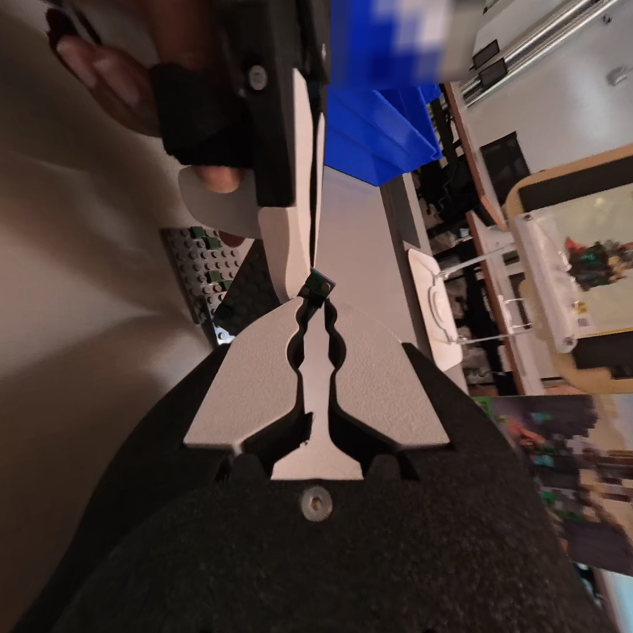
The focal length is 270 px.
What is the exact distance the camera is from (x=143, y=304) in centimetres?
15.1

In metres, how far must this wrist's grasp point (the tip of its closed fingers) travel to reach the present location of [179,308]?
0.087

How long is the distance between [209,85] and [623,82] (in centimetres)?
542.4

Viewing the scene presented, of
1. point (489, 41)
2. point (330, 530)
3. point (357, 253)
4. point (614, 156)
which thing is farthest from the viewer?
point (489, 41)

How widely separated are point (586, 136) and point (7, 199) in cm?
521.6

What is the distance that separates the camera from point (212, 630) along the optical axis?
0.120 ft

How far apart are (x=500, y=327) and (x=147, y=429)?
167.4 centimetres

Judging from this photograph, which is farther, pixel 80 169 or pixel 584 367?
pixel 584 367

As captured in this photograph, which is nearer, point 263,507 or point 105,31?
point 263,507

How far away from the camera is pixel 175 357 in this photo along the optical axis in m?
0.156

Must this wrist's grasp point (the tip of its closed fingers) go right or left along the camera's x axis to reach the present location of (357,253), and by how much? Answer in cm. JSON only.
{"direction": "right", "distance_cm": 5.3}

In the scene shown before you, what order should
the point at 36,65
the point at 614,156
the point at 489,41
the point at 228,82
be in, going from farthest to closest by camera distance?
1. the point at 489,41
2. the point at 614,156
3. the point at 36,65
4. the point at 228,82

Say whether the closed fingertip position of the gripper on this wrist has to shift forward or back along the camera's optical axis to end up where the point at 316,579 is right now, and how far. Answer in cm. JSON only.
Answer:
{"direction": "back", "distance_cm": 10.3}

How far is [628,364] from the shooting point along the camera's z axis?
1.151 feet

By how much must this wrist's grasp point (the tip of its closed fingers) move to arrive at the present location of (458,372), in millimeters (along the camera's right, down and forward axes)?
(281, 119, 382)

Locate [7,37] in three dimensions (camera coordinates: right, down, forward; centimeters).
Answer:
(-15.8, -14.3, 13.6)

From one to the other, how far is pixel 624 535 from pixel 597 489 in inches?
1.71

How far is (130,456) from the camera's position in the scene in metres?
0.060

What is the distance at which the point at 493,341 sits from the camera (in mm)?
1545

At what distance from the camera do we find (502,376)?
1411mm

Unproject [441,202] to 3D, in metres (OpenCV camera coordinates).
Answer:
(0.785, -0.716, 1.666)

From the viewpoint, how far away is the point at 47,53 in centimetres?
14.7

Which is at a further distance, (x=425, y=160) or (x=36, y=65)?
(x=425, y=160)

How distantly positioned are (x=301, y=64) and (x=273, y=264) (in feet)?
0.233

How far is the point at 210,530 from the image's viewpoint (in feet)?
0.151

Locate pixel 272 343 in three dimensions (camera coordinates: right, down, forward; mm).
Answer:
(-16, 10, 94)

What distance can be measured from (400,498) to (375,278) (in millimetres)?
332
